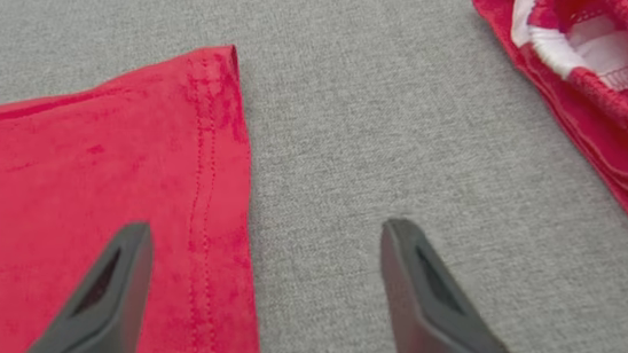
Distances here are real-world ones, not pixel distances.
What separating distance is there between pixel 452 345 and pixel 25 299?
0.412 feet

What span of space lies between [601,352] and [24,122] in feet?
0.63

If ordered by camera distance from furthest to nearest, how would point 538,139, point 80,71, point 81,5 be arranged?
point 81,5, point 80,71, point 538,139

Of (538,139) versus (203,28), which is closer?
(538,139)

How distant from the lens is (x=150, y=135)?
0.19 metres

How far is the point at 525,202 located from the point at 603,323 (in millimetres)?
36

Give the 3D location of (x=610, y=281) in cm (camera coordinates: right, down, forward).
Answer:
(7.3, 2.6, 15.0)

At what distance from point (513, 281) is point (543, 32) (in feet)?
0.25

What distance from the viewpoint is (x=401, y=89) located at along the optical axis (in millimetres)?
195

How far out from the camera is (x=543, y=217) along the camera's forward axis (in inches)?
6.37

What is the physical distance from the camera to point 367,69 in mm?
202

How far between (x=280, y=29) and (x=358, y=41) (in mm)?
33

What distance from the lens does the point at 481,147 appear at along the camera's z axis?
0.582 ft

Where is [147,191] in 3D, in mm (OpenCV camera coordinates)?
(-53, 5, 174)

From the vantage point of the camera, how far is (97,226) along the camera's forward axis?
0.17m

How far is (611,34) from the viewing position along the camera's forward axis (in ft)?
0.59

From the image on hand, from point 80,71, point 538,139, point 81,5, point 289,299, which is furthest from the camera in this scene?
point 81,5

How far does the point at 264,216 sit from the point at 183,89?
0.06 m

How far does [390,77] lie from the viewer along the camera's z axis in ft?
0.65

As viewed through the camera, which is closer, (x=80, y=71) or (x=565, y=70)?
(x=565, y=70)

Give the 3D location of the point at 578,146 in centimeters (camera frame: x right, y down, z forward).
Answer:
(7.6, -0.9, 17.3)

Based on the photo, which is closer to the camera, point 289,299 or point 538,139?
point 289,299

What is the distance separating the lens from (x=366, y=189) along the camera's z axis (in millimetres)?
171
